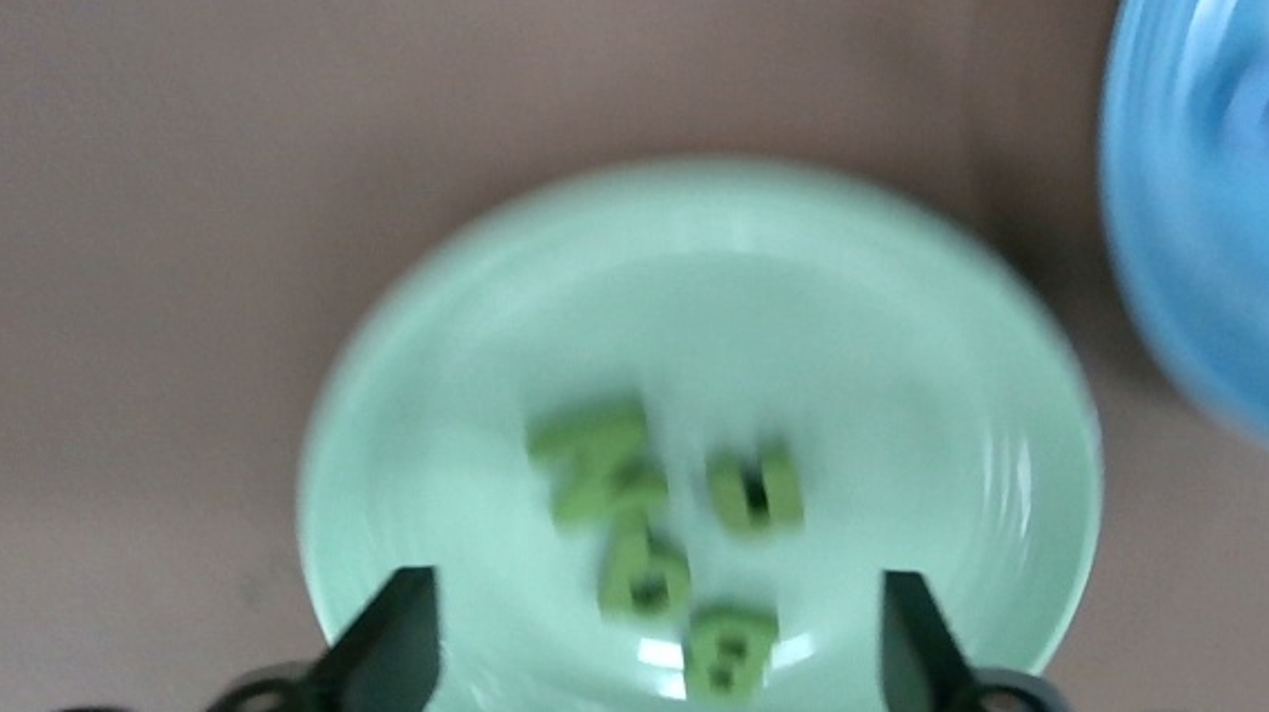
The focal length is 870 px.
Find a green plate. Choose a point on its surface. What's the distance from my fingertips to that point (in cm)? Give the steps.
Where the fingertips would meet: at (658, 629), depth: about 16.4 cm
Green plate: at (766, 303), depth: about 21.3 cm
Ahead = object depth - fingertip depth = 21.3 - 16.4 = 4.9 cm
Right of the fingertips: about 2.4 cm
Down from the fingertips: about -6.2 cm
Straight-line distance = sqrt(ahead^2 + right^2 + down^2) = sqrt(4.9^2 + 2.4^2 + (-6.2)^2) = 8.3 cm
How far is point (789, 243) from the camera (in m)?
0.205
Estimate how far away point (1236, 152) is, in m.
0.205
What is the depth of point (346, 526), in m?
0.211
